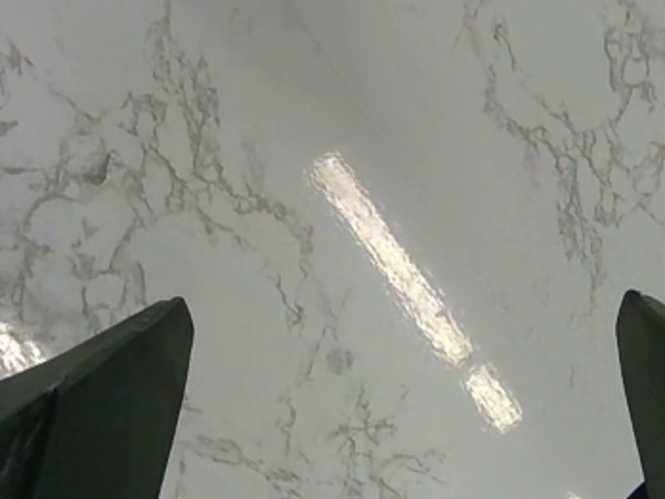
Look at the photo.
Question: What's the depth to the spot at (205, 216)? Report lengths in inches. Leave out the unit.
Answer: 13.4

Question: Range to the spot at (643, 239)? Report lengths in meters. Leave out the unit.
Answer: 0.399

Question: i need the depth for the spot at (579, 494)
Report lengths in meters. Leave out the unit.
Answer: 0.398

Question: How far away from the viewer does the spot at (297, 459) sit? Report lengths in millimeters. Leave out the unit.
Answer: 358

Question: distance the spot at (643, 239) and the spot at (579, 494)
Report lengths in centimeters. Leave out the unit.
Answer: 14.2

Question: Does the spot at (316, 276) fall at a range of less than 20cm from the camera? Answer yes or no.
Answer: No

